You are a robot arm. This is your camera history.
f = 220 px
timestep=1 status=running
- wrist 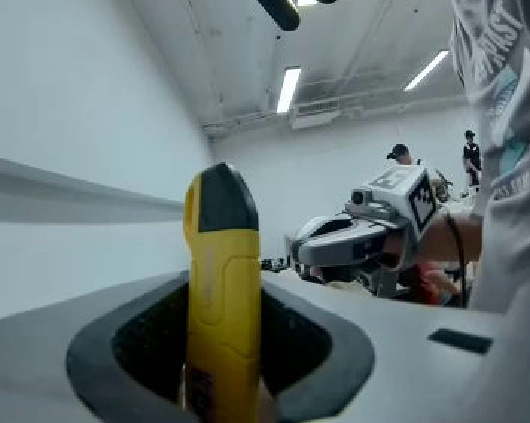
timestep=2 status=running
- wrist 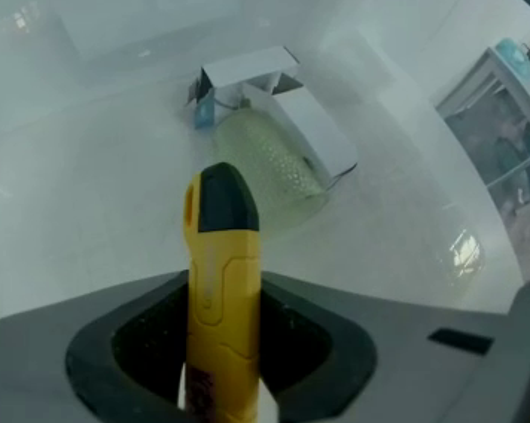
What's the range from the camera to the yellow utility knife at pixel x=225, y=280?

About 0.089 metres

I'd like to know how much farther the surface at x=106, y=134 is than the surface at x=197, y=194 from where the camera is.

About 0.108 metres

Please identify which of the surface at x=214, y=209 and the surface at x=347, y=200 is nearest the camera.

The surface at x=214, y=209

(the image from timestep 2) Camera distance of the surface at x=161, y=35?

About 0.177 metres

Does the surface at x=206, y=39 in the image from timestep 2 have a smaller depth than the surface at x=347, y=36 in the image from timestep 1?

Yes

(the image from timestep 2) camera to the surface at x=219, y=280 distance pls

About 0.089 metres

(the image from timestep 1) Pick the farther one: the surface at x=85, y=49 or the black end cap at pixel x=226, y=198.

The surface at x=85, y=49

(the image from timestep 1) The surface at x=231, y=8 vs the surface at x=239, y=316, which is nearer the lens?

The surface at x=239, y=316

